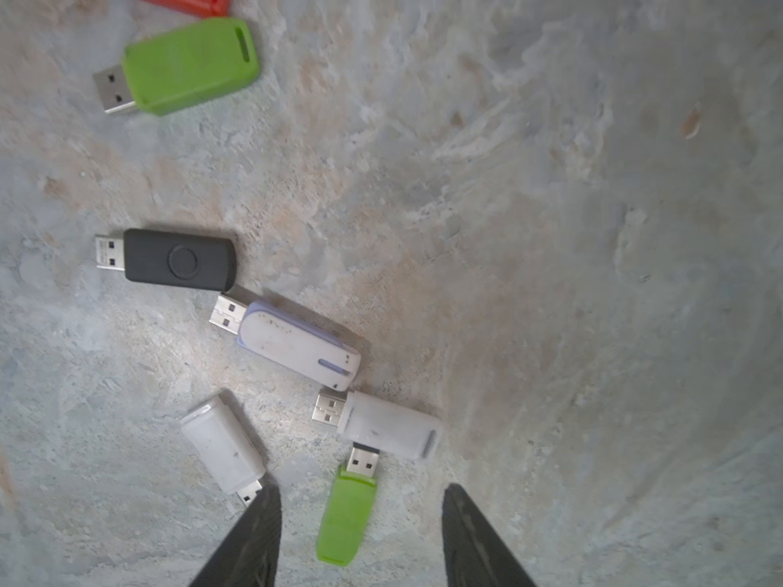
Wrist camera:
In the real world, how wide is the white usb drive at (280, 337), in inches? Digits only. 0.7
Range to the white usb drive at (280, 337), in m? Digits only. 0.131
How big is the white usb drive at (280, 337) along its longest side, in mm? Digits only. 61
